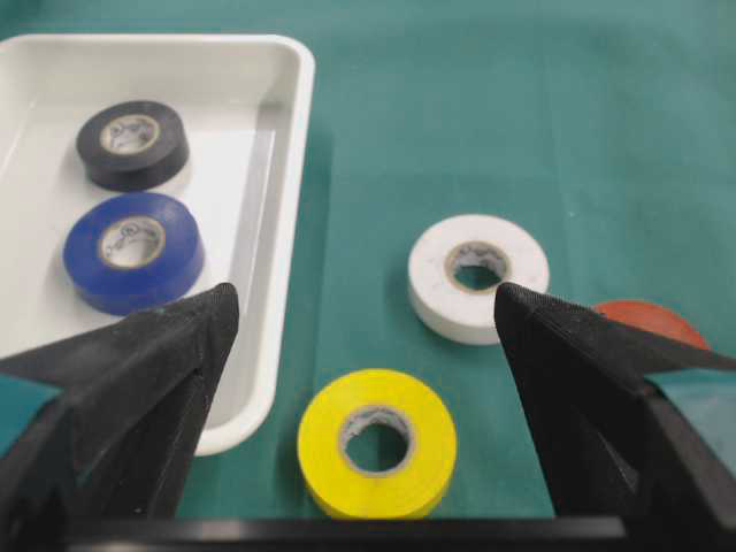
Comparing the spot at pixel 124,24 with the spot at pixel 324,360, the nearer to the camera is the spot at pixel 324,360.
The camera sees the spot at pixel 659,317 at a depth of 38 cm.
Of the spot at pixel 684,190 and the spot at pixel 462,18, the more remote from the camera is the spot at pixel 462,18.
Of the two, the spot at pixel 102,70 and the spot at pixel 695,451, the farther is the spot at pixel 102,70.
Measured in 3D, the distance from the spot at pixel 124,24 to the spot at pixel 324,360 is 34 cm.
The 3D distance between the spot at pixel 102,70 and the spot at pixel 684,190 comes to 39 cm.
